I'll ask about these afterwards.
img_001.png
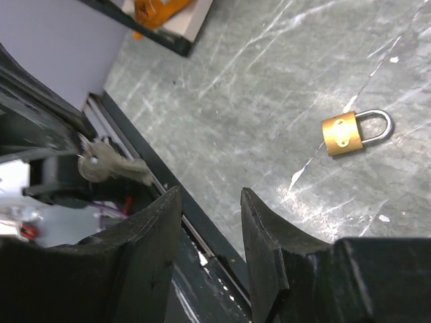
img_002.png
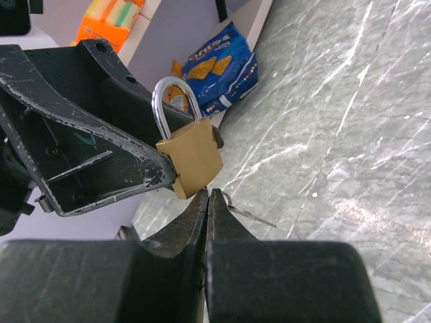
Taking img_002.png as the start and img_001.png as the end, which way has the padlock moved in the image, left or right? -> right
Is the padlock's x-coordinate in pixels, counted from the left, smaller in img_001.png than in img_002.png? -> no
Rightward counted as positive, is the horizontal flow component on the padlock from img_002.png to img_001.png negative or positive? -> positive
